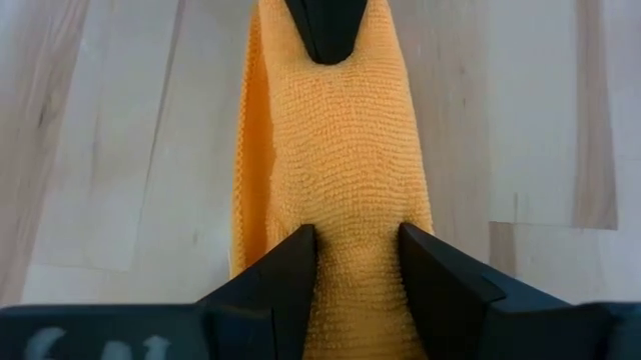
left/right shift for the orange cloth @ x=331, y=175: Left 0.8 cm.
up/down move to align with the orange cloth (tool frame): Up 2.5 cm.
